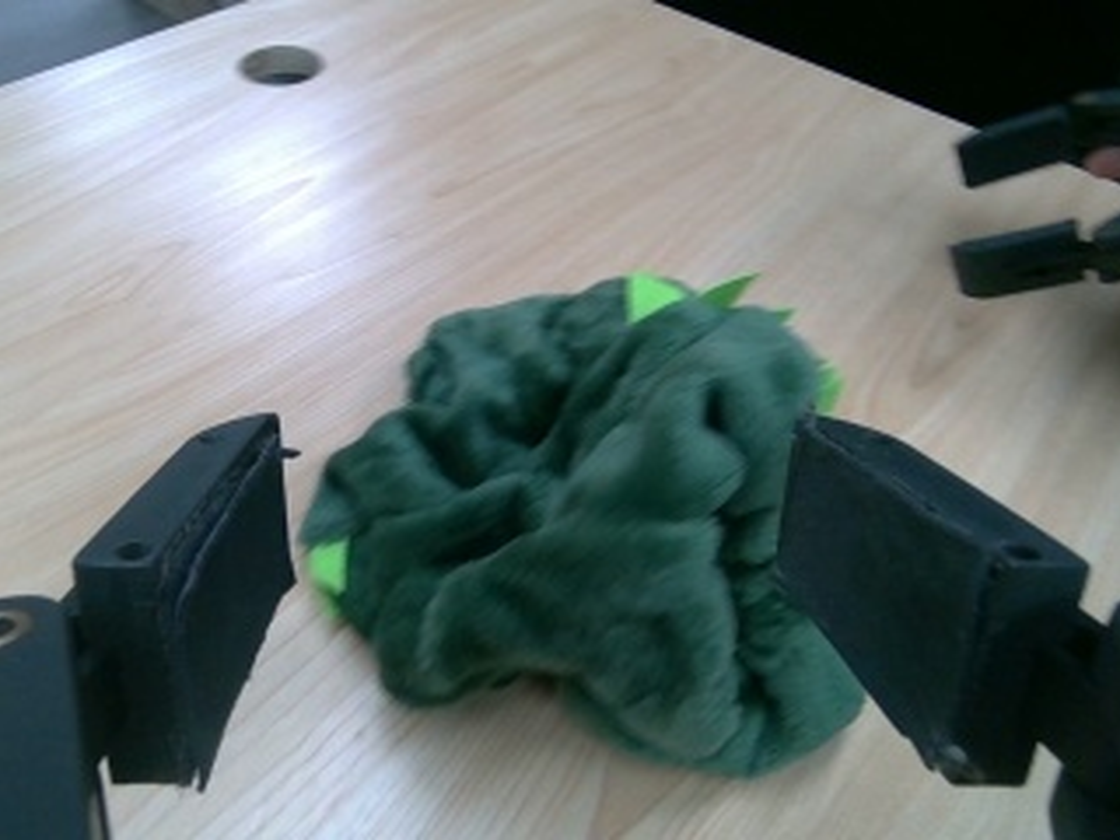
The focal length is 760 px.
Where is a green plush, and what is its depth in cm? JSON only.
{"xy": [600, 509], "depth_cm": 17.4}
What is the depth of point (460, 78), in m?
0.443
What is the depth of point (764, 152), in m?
0.408
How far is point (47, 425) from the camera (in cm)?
27.5
